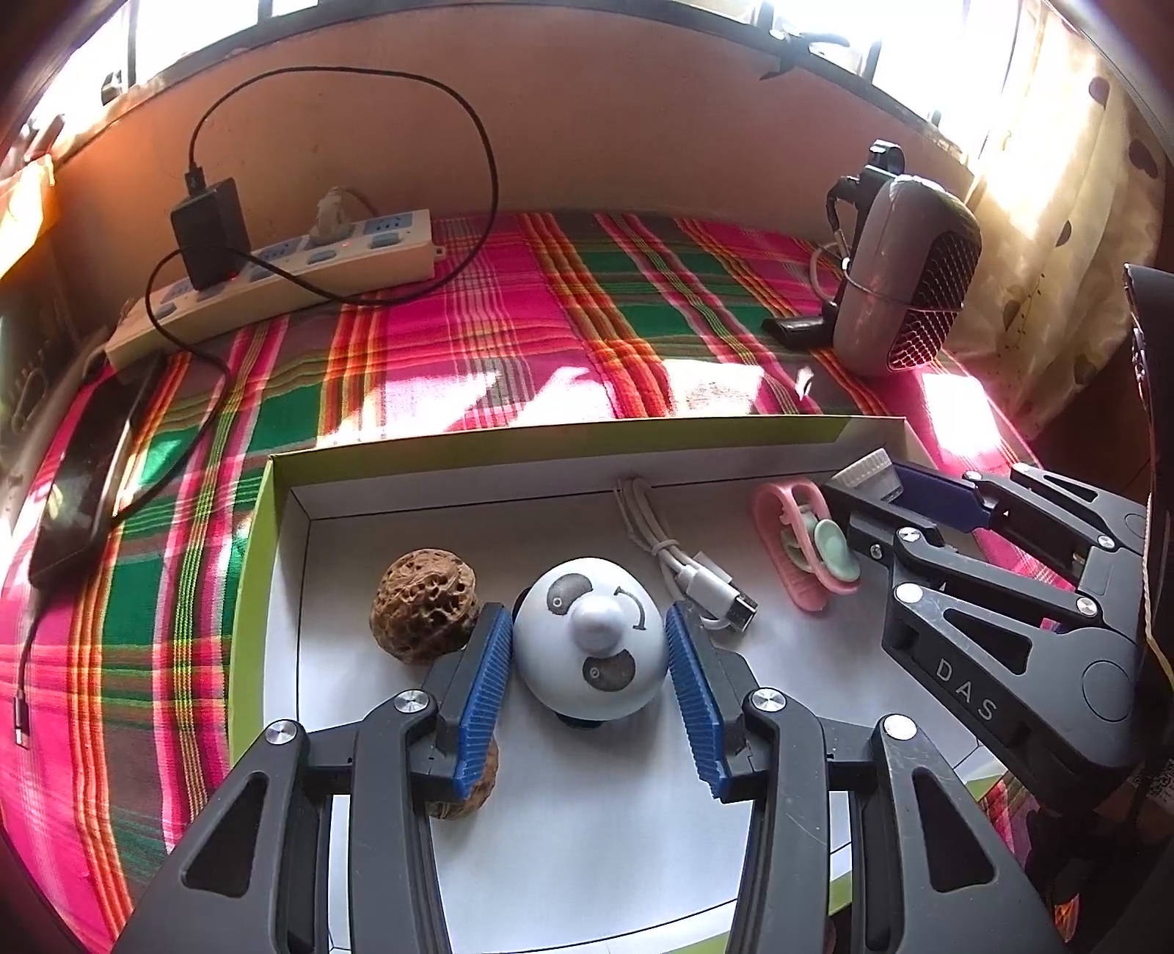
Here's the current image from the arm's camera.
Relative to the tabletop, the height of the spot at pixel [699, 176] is 4.6 centimetres.
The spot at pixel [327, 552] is 0.0 centimetres above the tabletop.
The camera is 12.9 centimetres above the tabletop.
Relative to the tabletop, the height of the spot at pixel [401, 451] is 3.2 centimetres.
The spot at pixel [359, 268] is 1.8 centimetres above the tabletop.
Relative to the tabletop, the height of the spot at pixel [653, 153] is 6.2 centimetres.
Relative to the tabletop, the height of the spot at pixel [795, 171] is 7.7 centimetres.
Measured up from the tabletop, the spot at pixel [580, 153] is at 5.5 centimetres.
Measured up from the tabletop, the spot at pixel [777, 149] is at 9.6 centimetres.
